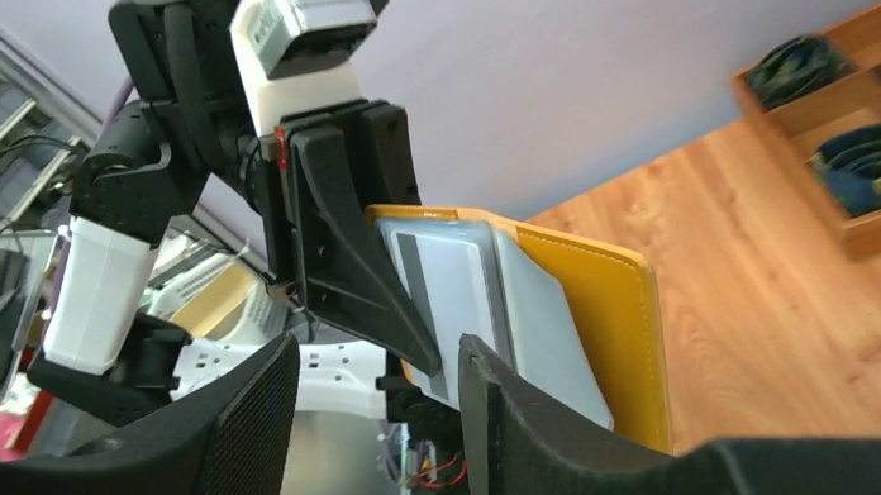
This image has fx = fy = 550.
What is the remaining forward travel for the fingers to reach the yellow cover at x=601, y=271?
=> The yellow cover at x=601, y=271: 1.3 inches.
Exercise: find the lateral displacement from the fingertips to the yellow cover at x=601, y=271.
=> My estimate is 2.8 inches to the right.
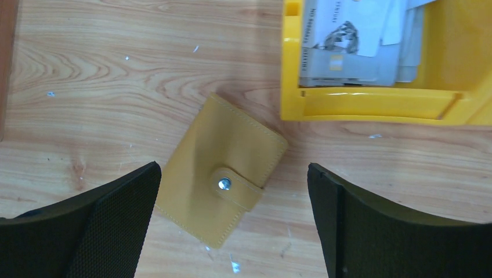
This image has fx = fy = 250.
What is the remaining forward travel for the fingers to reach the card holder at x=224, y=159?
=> The card holder at x=224, y=159: 1.1 inches.
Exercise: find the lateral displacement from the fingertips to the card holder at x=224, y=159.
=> My estimate is 0.3 inches to the left.
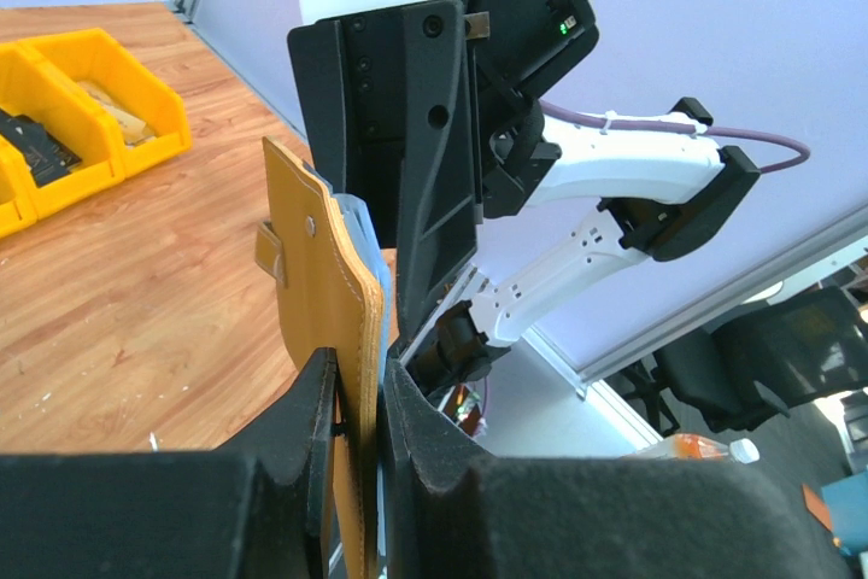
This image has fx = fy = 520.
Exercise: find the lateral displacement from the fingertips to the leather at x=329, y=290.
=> My estimate is 0.3 inches to the left.
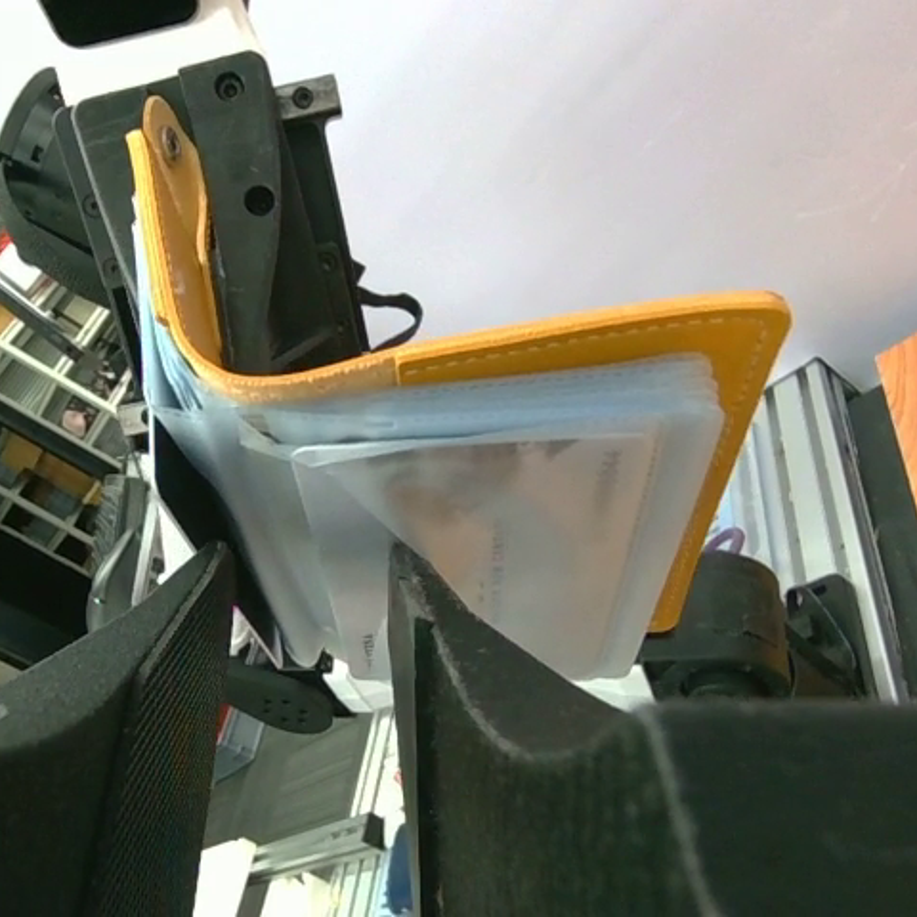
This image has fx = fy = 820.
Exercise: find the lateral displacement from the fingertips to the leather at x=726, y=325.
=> My estimate is 2.5 inches to the right.
